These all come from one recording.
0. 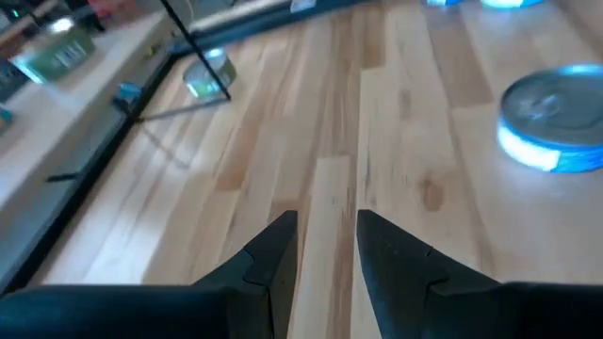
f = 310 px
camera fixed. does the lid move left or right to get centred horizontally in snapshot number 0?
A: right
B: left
B
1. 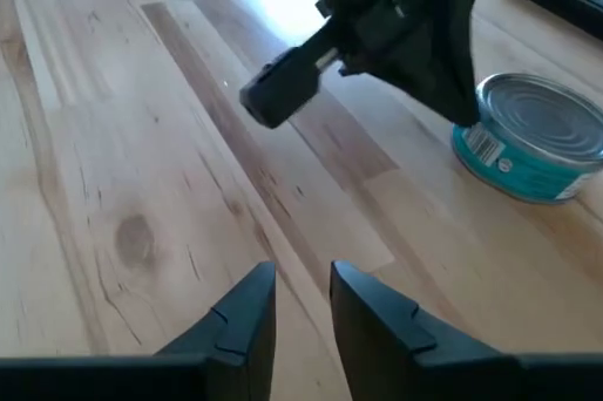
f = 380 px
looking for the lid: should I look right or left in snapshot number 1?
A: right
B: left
A
